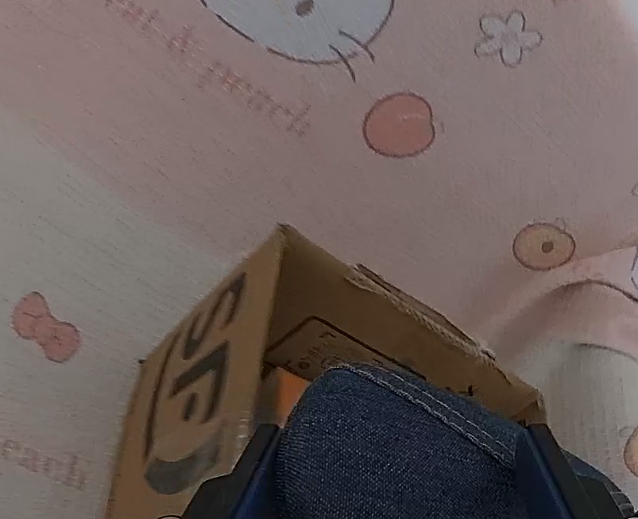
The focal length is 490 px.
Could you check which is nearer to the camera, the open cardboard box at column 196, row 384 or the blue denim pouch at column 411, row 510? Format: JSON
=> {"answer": "blue denim pouch"}
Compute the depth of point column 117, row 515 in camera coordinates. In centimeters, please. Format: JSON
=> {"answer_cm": 25.1}
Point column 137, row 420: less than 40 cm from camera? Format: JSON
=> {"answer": true}
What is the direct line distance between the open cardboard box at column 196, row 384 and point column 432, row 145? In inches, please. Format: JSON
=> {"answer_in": 12.5}
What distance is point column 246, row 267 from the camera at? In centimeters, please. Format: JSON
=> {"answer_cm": 24.7}
